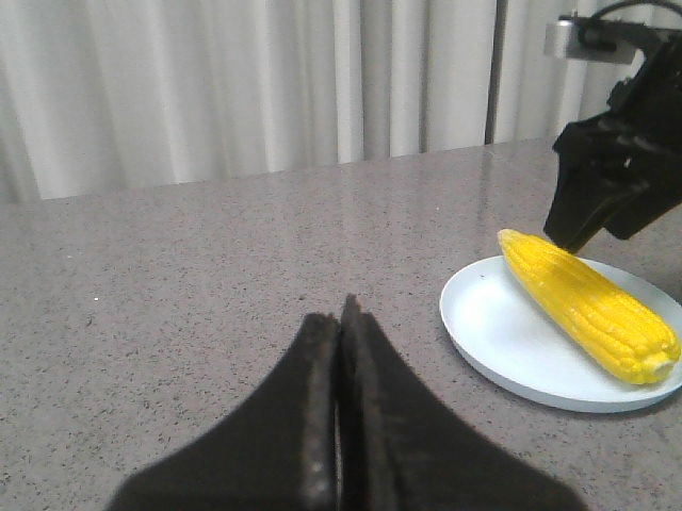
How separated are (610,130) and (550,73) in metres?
0.597

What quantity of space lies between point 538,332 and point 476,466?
0.375 meters

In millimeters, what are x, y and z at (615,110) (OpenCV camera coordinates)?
(162, -72, 313)

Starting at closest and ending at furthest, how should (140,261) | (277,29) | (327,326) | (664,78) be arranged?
(327,326) → (664,78) → (140,261) → (277,29)

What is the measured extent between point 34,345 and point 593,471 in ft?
1.352

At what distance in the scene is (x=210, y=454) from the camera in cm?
6.4

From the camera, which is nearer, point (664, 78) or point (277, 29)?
point (664, 78)

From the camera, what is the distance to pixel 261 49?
0.694 m

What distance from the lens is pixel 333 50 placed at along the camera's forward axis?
73.0cm

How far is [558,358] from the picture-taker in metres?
0.384

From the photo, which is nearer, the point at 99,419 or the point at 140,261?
the point at 99,419

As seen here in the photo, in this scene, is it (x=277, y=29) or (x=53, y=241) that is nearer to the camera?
(x=53, y=241)

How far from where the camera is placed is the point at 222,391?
37.0 centimetres

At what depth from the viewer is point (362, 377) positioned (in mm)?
90

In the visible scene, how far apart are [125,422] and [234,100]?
0.491 metres

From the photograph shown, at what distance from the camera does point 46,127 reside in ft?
2.164

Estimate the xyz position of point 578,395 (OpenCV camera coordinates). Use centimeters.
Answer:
(15.7, 10.9, 35.0)

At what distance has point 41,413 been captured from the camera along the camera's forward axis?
1.173ft

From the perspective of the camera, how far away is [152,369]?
0.393 m

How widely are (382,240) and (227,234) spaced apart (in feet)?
0.569

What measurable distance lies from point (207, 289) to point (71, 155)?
13.28 inches

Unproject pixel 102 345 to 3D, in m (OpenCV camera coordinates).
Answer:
(-0.191, 0.091, 0.420)

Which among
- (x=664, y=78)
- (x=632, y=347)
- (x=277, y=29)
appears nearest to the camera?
(x=664, y=78)
